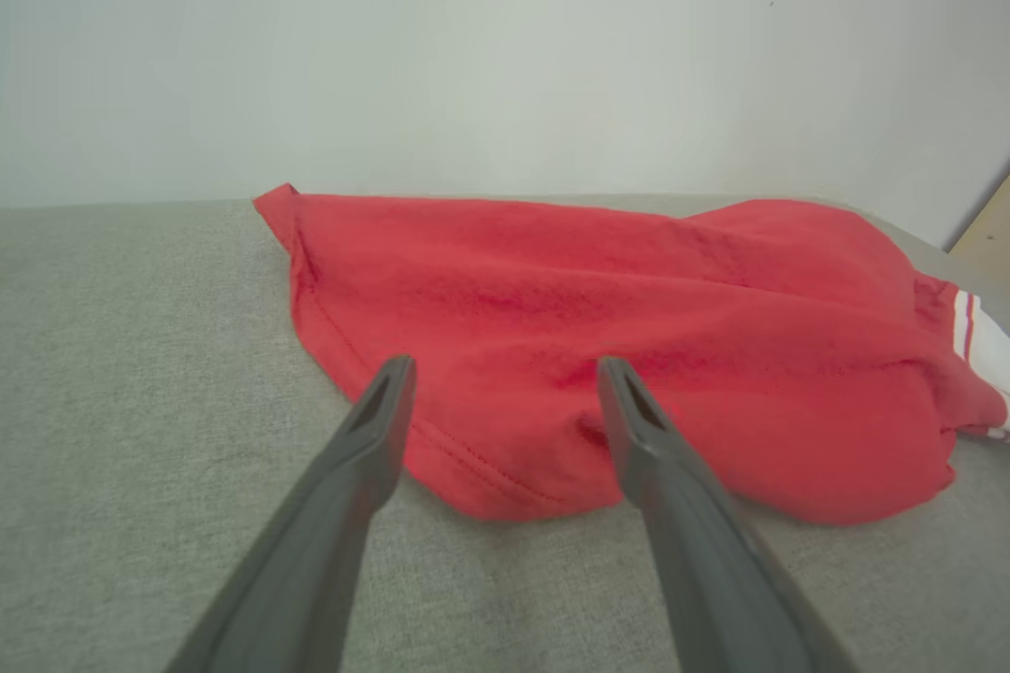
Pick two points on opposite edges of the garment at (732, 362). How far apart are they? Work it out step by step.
True size ≈ 31.2 cm
Edges: (308, 350), (972, 370)
Size in the image = √((972 - 308)² + (370 - 350)²) = 664 px
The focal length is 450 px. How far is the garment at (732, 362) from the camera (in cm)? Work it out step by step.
Distance from the camera = focal length · true size / size in the image = 450 · 31.2 / 664 = 21.1 cm
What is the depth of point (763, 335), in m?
0.198
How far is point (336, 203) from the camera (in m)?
0.234
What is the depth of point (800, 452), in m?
0.175
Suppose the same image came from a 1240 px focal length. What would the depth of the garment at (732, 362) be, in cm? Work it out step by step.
Distance from the camera = focal length · true size / size in the image = 1240 · 31.2 / 664 = 58.3 cm
